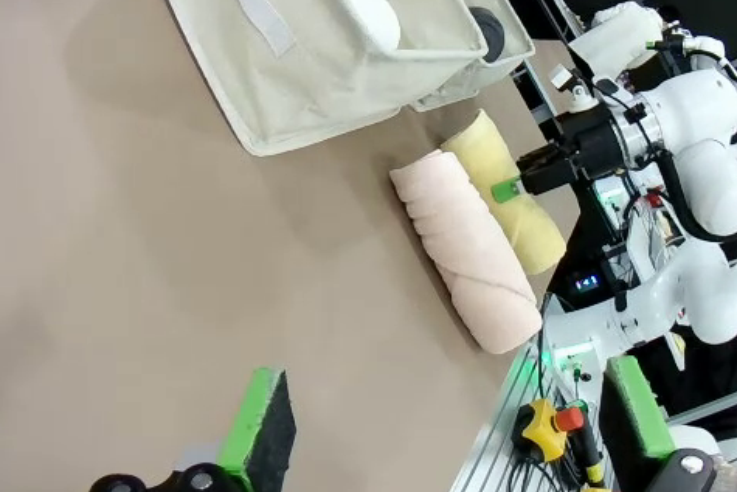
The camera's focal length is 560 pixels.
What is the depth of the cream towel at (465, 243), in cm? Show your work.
Real size ≈ 20.8 cm
Endpoints: (422, 159), (518, 345)
Size in pixels = √((518 - 422)² + (345 - 159)²) = 209 px
Distance = focal length · real size / size in pixels = 560 · 20.8 / 209 = 55.7 cm
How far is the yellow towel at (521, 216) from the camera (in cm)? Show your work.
Real size ≈ 20.9 cm
Endpoints: (464, 129), (553, 264)
Size in pixels = √((553 - 464)² + (264 - 129)²) = 162 px
Distance = focal length · real size / size in pixels = 560 · 20.9 / 162 = 72.2 cm
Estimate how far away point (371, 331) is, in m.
0.446
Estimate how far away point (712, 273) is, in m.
0.935
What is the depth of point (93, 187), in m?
0.284
